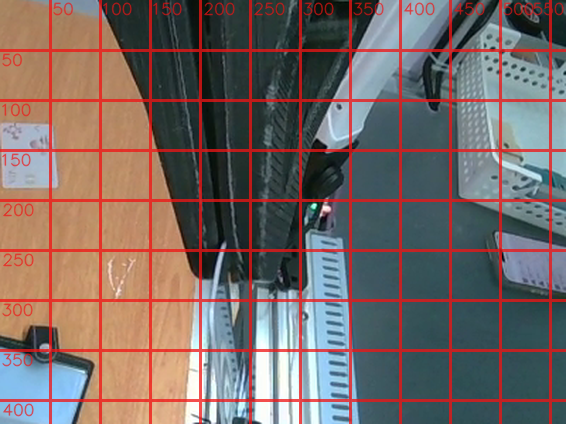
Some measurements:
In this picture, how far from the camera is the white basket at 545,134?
87.3 centimeters.
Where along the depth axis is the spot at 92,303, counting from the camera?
49.2 centimeters.
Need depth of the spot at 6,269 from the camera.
47.8 centimeters.
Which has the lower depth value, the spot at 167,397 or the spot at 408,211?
The spot at 167,397.
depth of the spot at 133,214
56.3 centimeters.
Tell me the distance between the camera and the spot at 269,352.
52.9 centimeters.
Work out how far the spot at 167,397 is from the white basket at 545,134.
68.9 centimeters.
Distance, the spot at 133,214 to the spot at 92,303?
11.1 centimeters.
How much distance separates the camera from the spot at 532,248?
73.1 centimeters.
